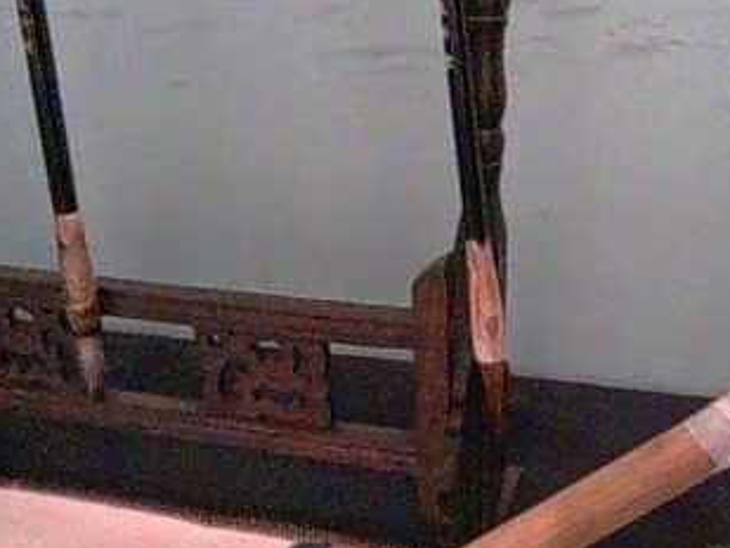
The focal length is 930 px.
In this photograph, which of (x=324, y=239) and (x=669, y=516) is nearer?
(x=669, y=516)

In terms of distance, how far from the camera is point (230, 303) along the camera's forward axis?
0.318 m

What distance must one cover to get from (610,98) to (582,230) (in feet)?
0.212

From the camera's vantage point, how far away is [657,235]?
0.421 meters

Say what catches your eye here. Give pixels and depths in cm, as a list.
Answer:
- tan handle [553,527]: 20.2 cm

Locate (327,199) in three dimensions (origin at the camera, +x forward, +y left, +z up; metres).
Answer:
(0.476, 0.018, 0.038)

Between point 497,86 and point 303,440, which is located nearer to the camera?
point 497,86

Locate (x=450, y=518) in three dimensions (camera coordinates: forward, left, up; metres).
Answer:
(0.295, -0.027, -0.078)

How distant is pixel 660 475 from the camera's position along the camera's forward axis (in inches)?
7.65

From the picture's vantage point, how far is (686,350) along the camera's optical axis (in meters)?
0.437

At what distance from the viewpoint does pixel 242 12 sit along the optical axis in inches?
17.83

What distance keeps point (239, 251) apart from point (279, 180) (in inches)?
1.95

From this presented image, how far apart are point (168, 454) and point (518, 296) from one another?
179 mm

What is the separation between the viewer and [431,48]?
426 mm

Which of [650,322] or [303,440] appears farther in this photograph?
[650,322]

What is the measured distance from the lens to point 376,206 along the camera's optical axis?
0.468m

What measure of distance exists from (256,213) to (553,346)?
0.552ft

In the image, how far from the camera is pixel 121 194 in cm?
51.9
